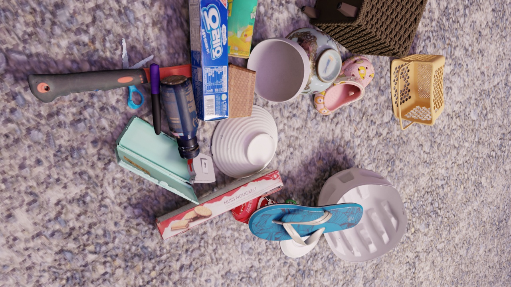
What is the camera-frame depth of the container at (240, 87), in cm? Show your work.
Opposite edges: (241, 66), (240, 117)
Actual size across the line of sight ≈ 10.4 cm
Size in pixels = √((241 − 240)² + (117 − 66)²) = 51 px
Focal length ≈ 370 px
Distance from the camera = focal length × actual size ÷ size in pixels = 370 × 10.4 ÷ 51 = 75.5 cm
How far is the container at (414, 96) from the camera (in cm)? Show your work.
Opposite edges: (417, 54), (417, 123)
Actual size across the line of sight ≈ 19.3 cm
Size in pixels = 123 − 54 = 69 px
Distance from the camera = focal length × actual size ÷ size in pixels = 370 × 19.3 ÷ 69 = 103.5 cm
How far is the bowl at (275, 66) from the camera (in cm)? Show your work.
Opposite edges: (278, 38), (278, 102)
Actual size across the line of sight ≈ 13.6 cm
Size in pixels = 102 − 38 = 64 px
Distance from the camera = focal length × actual size ÷ size in pixels = 370 × 13.6 ÷ 64 = 78.6 cm
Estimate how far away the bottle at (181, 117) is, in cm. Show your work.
Opposite edges: (173, 75), (188, 159)
Actual size across the line of sight ≈ 15.9 cm
Size in pixels = √((188 − 173)² + (159 − 75)²) = 85 px
Distance from the camera = focal length × actual size ÷ size in pixels = 370 × 15.9 ÷ 85 = 69.2 cm
